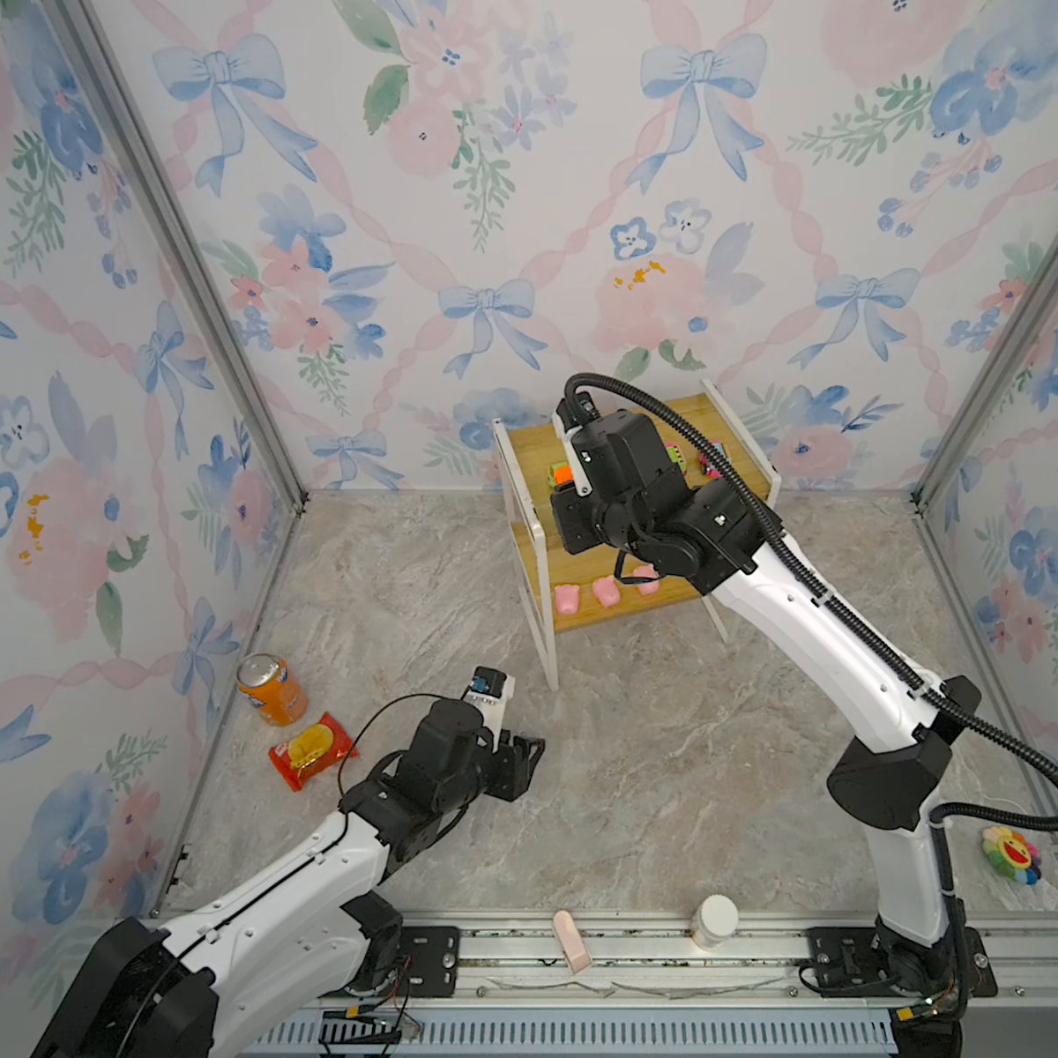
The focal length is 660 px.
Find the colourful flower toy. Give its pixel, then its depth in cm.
(1017, 859), 81.1 cm
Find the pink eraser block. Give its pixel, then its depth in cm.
(568, 927), 75.4 cm
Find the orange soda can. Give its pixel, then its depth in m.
(271, 684), 0.867 m
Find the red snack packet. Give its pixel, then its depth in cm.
(317, 750), 88.1 cm
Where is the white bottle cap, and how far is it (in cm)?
(717, 919), 71.7 cm
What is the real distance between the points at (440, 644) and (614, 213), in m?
0.66
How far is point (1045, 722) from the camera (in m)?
0.96
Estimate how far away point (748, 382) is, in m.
1.08
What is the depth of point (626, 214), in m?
0.88
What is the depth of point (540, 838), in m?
0.85
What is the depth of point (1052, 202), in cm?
85.3
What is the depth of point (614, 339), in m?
1.02
